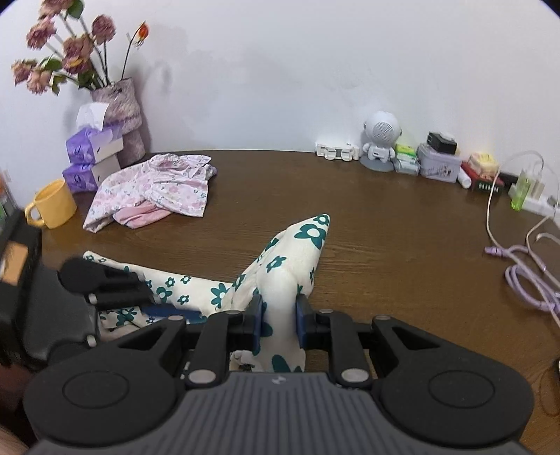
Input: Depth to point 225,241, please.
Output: 38.6 centimeters from the camera.
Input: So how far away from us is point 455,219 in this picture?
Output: It's roughly 41.7 centimeters from the lens.
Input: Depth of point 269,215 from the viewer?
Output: It's roughly 43.4 centimeters from the lens.
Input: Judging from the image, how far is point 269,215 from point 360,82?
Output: My estimate is 38.5 centimeters.
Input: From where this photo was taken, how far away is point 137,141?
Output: 62.5 centimeters, roughly.
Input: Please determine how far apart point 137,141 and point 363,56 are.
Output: That's roughly 62.8 centimeters.
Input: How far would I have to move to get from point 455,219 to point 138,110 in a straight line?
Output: Approximately 80.9 centimeters.
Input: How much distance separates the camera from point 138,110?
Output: Depth: 58.5 centimeters.
